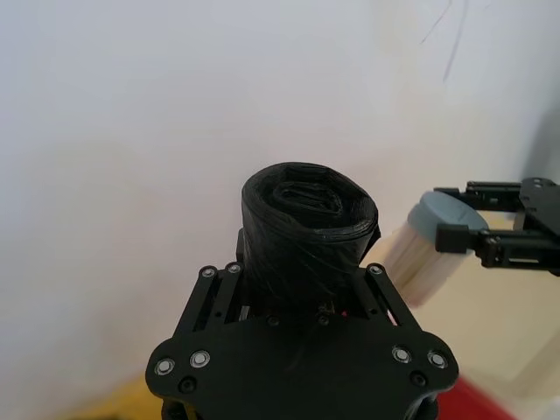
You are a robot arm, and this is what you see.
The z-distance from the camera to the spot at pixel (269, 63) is 30.4 centimetres.
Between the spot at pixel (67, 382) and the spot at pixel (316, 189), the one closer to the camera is the spot at pixel (316, 189).
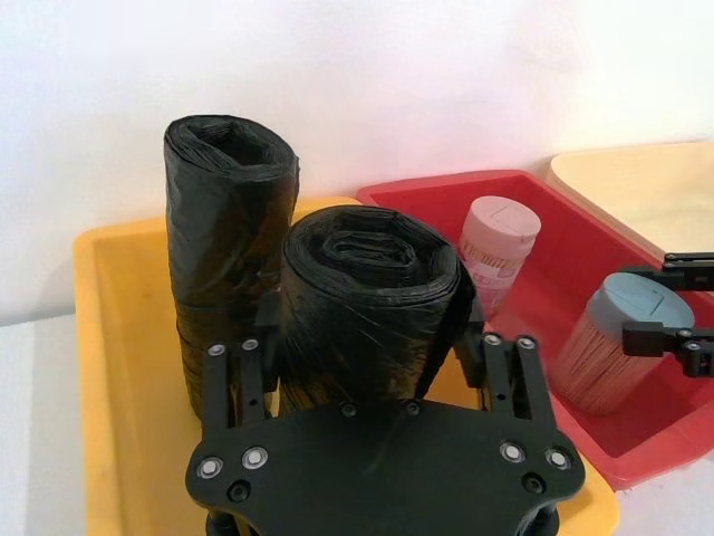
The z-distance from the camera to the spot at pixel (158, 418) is 24.9 centimetres.
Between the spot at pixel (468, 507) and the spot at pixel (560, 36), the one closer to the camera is the spot at pixel (468, 507).
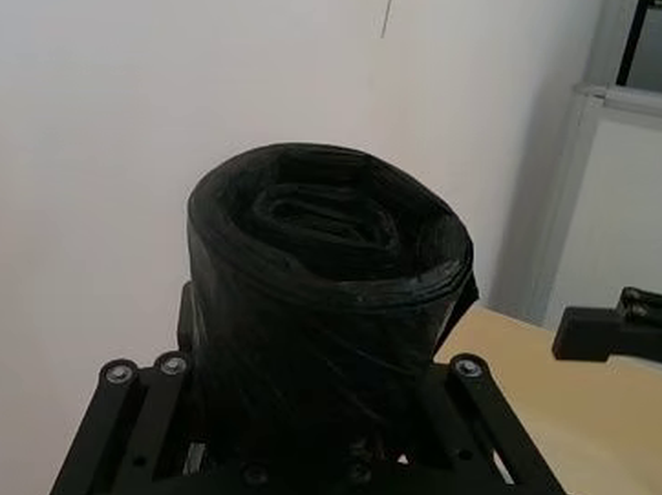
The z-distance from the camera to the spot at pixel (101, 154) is 24.8 centimetres.
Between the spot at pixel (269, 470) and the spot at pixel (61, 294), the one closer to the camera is the spot at pixel (269, 470).
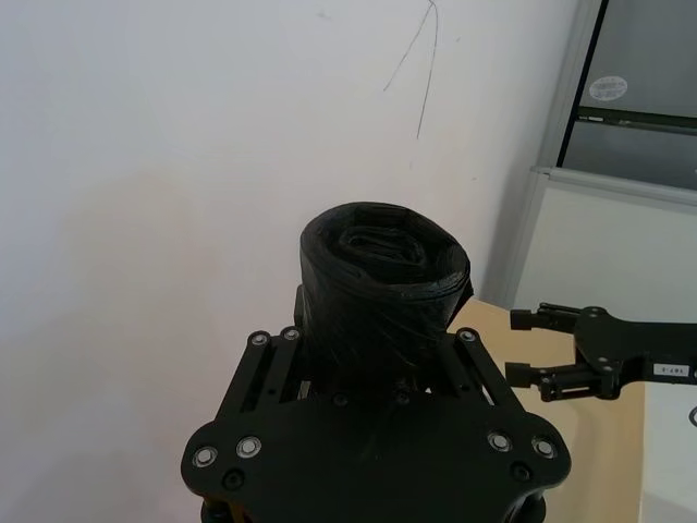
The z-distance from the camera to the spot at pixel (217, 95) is 21.5 centimetres.
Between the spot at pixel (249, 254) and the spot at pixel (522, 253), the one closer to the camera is the spot at pixel (249, 254).
